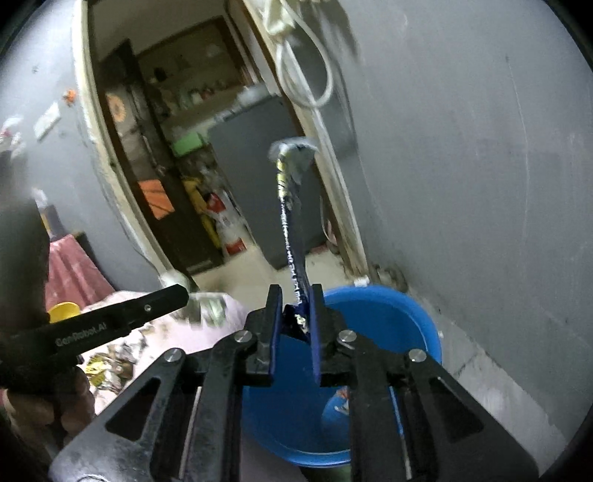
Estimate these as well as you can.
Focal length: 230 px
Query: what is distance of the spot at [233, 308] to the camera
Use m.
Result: Estimated at 0.38 m.
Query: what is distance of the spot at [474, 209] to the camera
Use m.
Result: Estimated at 0.36 m.
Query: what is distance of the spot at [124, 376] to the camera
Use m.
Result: Estimated at 0.22 m.
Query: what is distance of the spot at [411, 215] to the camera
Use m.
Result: Estimated at 0.62 m.
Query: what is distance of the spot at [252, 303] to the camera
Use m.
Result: Estimated at 1.11 m.
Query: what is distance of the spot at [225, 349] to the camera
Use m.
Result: Estimated at 0.07 m.
